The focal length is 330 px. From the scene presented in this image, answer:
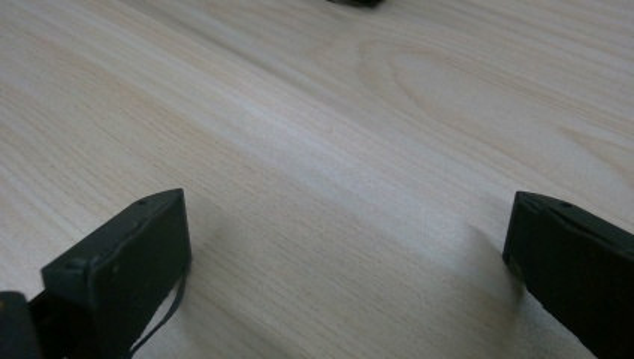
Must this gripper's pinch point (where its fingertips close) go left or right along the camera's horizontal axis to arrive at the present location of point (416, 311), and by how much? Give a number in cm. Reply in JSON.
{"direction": "right", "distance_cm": 1.9}

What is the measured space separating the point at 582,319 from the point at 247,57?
0.13 meters

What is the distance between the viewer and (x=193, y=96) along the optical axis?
12.6 centimetres

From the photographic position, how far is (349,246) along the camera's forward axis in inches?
3.92

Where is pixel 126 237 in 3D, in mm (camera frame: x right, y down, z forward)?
(-35, 11, 60)

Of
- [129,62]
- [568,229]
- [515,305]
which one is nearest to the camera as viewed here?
[568,229]

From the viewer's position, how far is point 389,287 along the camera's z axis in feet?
0.31

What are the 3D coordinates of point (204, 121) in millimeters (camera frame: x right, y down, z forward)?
(-42, -21, 121)

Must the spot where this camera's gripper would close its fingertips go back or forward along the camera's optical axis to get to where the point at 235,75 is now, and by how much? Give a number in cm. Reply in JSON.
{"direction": "forward", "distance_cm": 1.9}

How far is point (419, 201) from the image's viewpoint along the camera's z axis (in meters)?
0.11

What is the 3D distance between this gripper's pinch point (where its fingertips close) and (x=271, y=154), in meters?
0.03

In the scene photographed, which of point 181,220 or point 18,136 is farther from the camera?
point 18,136

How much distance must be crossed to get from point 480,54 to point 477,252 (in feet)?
0.28

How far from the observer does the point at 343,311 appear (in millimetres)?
91

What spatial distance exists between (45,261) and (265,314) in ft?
0.23

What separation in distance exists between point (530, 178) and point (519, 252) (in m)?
0.04

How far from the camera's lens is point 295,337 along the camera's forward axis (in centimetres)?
8.8

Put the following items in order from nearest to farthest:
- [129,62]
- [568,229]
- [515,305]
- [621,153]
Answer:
[568,229]
[515,305]
[621,153]
[129,62]

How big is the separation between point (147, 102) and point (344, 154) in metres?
0.08

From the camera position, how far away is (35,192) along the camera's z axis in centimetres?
10.8

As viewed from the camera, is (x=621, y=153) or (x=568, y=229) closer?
(x=568, y=229)

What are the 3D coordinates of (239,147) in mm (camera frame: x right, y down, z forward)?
(-27, -11, 116)

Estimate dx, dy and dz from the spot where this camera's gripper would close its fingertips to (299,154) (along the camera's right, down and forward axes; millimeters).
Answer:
(-15, -15, 2)

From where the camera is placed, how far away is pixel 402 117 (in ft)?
0.40

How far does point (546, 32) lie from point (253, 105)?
133 mm

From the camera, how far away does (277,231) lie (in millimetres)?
102
